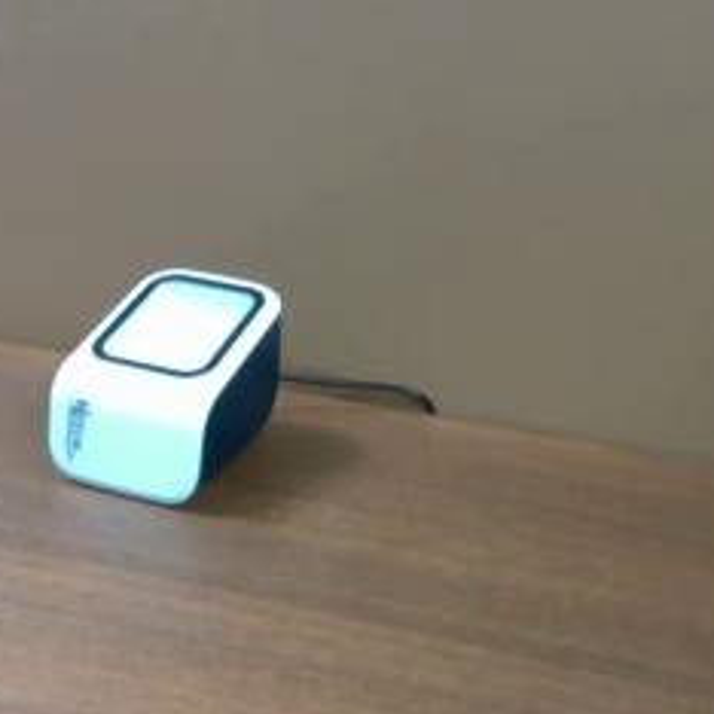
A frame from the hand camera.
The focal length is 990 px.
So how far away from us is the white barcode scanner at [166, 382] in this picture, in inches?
Looks like 19.5 inches.
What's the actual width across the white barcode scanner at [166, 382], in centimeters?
10.9 centimeters
